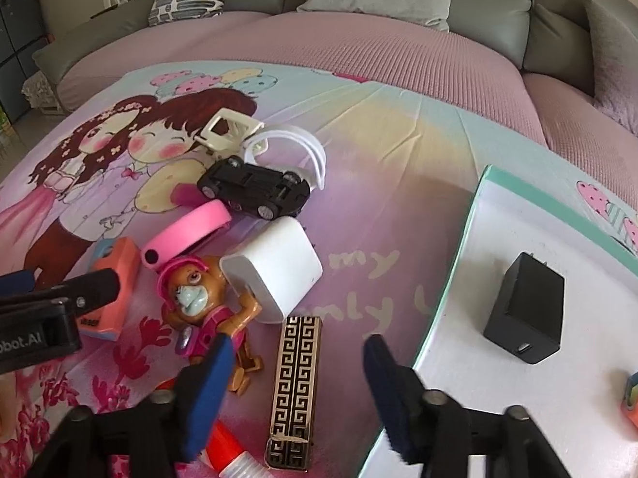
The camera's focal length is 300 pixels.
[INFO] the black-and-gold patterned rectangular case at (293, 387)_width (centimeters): 2
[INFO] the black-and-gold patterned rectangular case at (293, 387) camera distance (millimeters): 133
